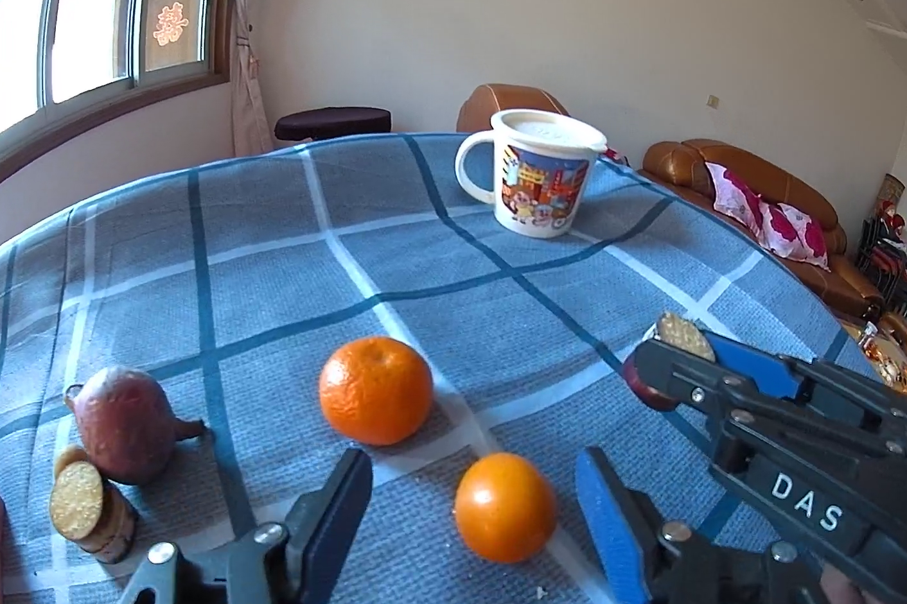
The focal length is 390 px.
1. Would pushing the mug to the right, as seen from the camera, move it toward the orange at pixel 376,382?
no
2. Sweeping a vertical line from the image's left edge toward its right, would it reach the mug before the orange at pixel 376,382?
no
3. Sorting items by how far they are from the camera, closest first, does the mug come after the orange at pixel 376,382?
yes
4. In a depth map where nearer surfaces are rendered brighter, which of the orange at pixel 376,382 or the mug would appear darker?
the mug
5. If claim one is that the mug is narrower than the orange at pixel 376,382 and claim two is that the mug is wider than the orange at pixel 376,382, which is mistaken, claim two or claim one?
claim one
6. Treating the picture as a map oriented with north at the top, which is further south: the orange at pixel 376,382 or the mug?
the orange
